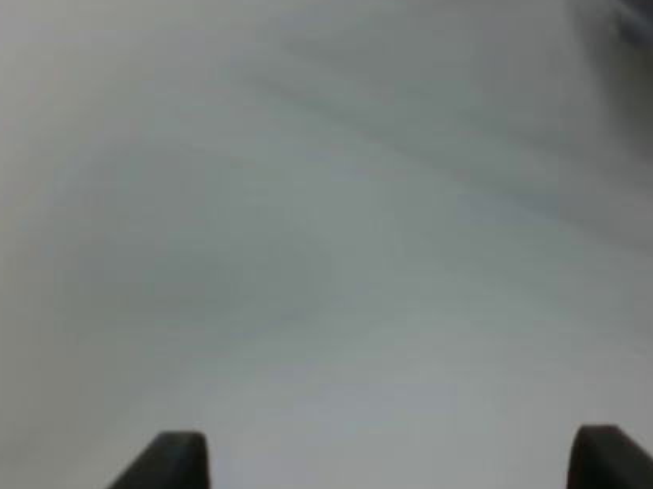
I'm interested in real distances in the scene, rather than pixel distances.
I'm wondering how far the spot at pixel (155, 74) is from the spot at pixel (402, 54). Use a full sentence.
The vector from the spot at pixel (402, 54) to the spot at pixel (155, 74) has a length of 119 mm.
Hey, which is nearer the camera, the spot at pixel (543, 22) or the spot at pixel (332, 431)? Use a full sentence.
Between the spot at pixel (543, 22) and the spot at pixel (332, 431), the one that comes first in depth is the spot at pixel (332, 431).
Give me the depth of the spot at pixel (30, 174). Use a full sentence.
The range from the camera to the spot at pixel (30, 174) is 413 mm.
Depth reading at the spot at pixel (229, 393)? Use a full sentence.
The range from the camera to the spot at pixel (229, 393) is 344 mm.
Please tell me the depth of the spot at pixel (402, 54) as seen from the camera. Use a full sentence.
The distance from the camera to the spot at pixel (402, 54) is 469 mm.
